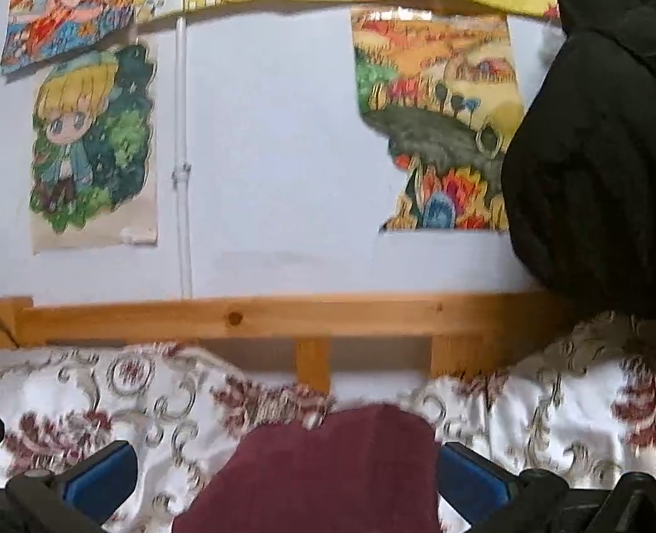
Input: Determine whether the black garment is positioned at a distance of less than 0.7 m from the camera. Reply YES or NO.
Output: YES.
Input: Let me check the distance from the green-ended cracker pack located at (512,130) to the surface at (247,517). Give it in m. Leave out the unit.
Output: No green-ended cracker pack in view.
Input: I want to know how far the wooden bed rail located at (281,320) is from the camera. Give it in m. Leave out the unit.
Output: 0.655
